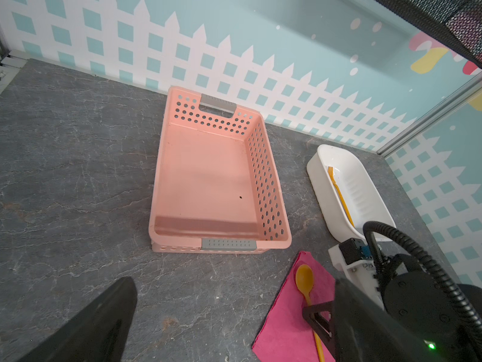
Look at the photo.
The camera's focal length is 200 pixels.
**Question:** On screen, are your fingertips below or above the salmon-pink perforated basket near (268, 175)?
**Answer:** In the image, the fingertips are below the salmon-pink perforated basket near (268, 175).

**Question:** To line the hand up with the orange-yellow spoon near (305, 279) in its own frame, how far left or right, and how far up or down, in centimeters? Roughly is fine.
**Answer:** It's 13 cm right and 24 cm down in the gripper's frame.

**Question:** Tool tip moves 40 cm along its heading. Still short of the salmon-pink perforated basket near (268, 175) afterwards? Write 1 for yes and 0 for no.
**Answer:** 0

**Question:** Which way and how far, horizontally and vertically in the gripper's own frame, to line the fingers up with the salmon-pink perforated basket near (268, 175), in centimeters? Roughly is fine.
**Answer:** Shift 7 cm right and 9 cm down.

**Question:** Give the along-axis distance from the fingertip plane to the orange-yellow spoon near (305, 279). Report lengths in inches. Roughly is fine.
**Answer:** Approx. 7 in.

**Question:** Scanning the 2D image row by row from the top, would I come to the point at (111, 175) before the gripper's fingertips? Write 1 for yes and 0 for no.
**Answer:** 1.

